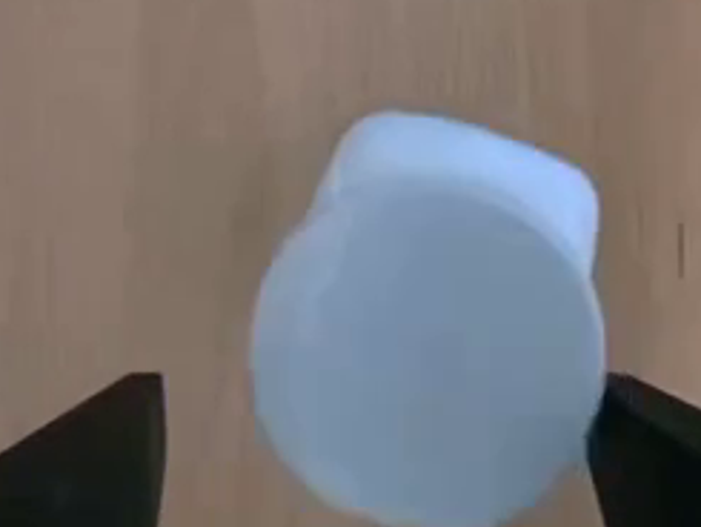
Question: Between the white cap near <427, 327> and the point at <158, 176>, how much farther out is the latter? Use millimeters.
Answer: 88 millimeters

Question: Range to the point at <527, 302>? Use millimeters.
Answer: 105 millimeters

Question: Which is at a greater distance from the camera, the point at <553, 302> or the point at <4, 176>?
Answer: The point at <4, 176>

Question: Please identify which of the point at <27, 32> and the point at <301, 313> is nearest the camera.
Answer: The point at <301, 313>

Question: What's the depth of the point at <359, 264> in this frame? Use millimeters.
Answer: 106 millimeters

